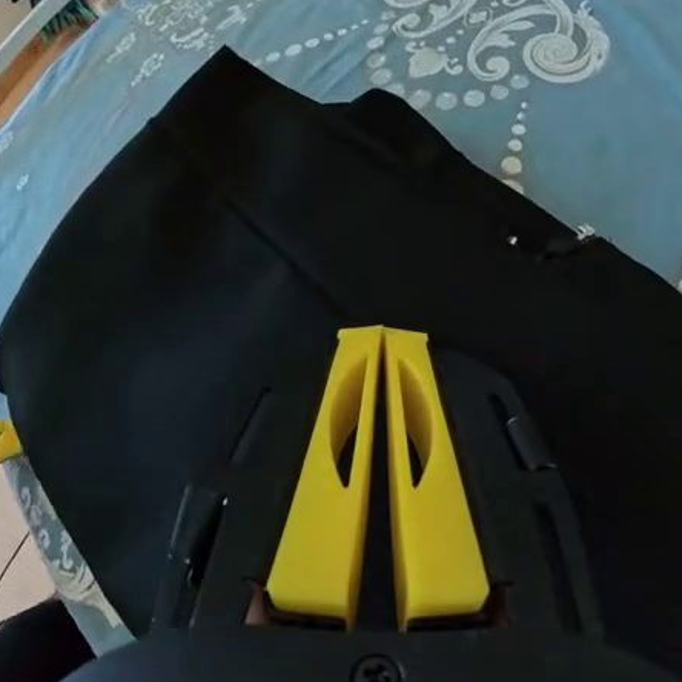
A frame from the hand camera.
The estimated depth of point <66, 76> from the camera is 50 cm.
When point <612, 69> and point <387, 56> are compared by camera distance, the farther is point <387, 56>.
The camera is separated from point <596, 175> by 24 cm.
